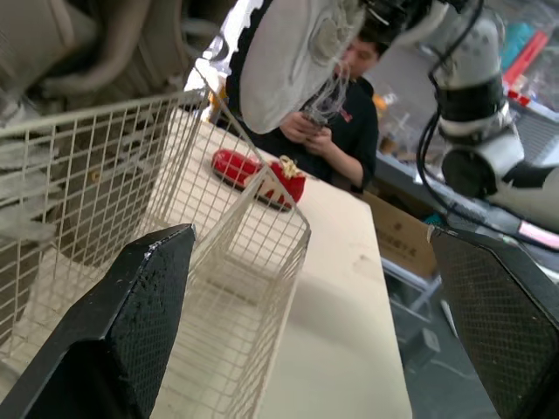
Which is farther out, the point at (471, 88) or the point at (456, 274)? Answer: The point at (471, 88)
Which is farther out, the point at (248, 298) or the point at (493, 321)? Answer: The point at (248, 298)
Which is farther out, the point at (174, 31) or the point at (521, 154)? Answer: The point at (521, 154)
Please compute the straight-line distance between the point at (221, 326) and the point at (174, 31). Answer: 25.5 cm
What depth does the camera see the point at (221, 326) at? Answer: 33.2 cm
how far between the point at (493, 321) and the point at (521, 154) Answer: 38.5 cm
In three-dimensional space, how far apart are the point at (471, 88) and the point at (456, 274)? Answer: 32.3 cm
